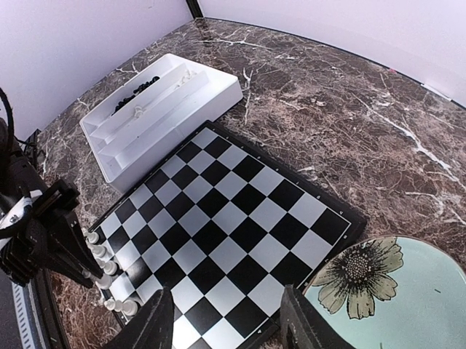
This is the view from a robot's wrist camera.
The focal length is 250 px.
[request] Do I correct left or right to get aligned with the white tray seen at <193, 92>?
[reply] Left.
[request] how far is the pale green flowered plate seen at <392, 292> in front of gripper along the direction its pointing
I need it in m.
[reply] 0.061 metres.
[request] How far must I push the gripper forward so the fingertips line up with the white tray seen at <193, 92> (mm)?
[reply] 435 millimetres.
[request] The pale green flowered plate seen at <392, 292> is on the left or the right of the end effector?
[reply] Right.
